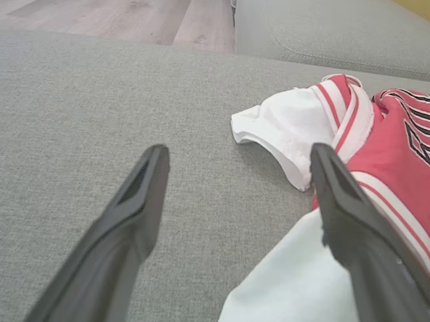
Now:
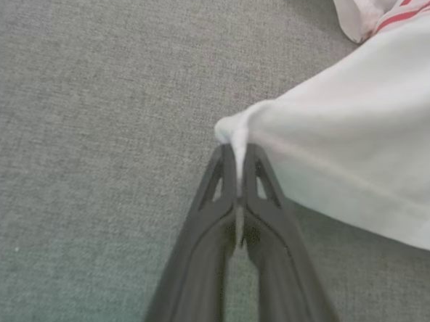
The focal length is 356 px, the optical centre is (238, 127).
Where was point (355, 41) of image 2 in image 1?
[301, 190]
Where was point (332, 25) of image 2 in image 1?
[282, 179]
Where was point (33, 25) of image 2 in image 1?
[60, 217]
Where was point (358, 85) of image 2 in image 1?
[292, 243]
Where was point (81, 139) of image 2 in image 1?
hidden
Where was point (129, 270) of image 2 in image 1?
out of view
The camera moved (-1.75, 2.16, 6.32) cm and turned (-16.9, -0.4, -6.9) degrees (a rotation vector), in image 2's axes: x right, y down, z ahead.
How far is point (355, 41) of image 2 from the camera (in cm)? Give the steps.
Match in image 1: (301, 190)
Lens distortion: small
Without the rotation = (301, 190) rotated by (16.9, 0.4, 6.9) degrees = (301, 92)
Disparity in x = 301 - 355 = -54 px
Pixels from centre = 301 - 238 = 63 px
Depth = (focal length · move right - pixels from centre · move ahead) / disparity = (356 · (-1.75) - 63 · 6.32) / (-54) = (-623 - 398.16) / (-54) = -1021.16 / (-54) = 18.9 cm
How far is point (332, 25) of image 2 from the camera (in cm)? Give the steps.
Match in image 1: (282, 179)
Lens distortion: small
Without the rotation = (282, 179) rotated by (16.9, 0.4, 6.9) degrees = (284, 79)
Disparity in y = 79 - 25 = 54 px
Pixels from centre = 79 - 127 = -48 px
Depth = (focal length · move down - pixels from centre · move ahead) / disparity = (356 · 2.16 - (-48) · 6.32) / 54 = (768.96 - (-303.36)) / 54 = 1072.32 / 54 = 19.9 cm
